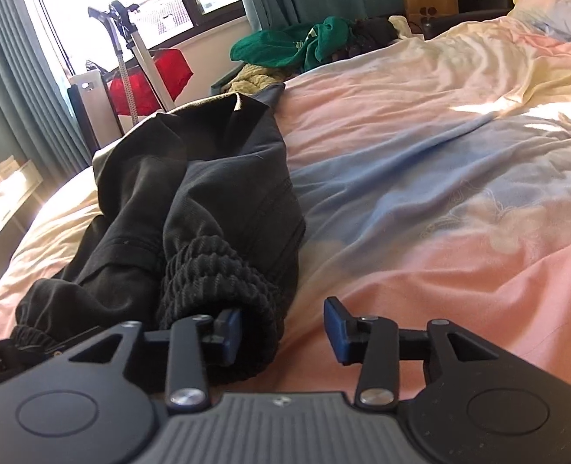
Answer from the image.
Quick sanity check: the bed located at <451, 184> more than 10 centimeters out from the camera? yes
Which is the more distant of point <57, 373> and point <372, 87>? point <372, 87>
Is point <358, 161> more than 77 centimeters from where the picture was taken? no
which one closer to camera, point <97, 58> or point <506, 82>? point <506, 82>
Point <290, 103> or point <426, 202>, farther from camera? point <290, 103>
